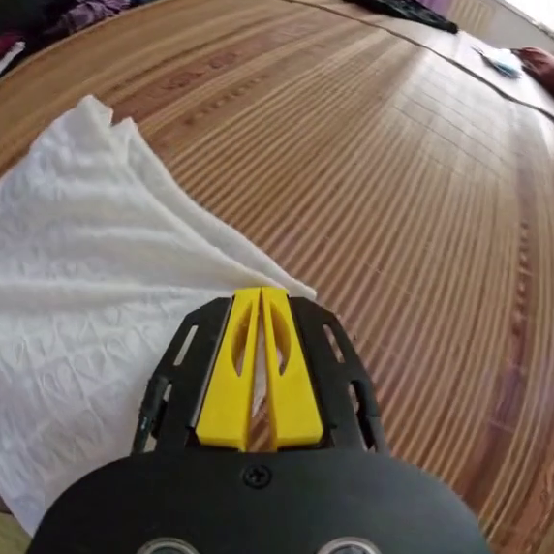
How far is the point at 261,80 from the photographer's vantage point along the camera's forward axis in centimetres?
50.5

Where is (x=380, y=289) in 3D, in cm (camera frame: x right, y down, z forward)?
(12.8, 1.6, 32.6)

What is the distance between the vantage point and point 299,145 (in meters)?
0.422

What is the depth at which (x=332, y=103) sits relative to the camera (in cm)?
48.7

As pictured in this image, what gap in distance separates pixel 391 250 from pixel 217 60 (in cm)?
61.9

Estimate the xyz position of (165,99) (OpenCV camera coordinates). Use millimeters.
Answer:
(-227, -367, 460)

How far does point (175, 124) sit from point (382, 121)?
1.322 ft

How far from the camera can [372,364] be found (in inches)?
11.27

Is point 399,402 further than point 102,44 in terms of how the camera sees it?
No

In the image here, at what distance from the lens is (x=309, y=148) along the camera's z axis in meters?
0.421

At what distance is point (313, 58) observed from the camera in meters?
0.577

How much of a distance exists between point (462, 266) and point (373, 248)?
5.78 inches

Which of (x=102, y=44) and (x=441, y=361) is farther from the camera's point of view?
(x=102, y=44)

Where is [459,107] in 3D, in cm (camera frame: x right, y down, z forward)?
(50.3, -44.0, 55.8)

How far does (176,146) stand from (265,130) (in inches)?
6.15

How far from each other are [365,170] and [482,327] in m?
0.294

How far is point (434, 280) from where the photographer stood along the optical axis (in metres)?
0.338

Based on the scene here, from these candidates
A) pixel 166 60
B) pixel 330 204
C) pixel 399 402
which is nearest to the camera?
pixel 399 402

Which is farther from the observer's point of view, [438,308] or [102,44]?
[102,44]

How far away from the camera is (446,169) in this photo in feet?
1.439

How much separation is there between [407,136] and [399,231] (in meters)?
0.250

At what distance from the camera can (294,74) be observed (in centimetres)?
52.9

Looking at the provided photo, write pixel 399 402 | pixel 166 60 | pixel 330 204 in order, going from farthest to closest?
pixel 166 60
pixel 330 204
pixel 399 402
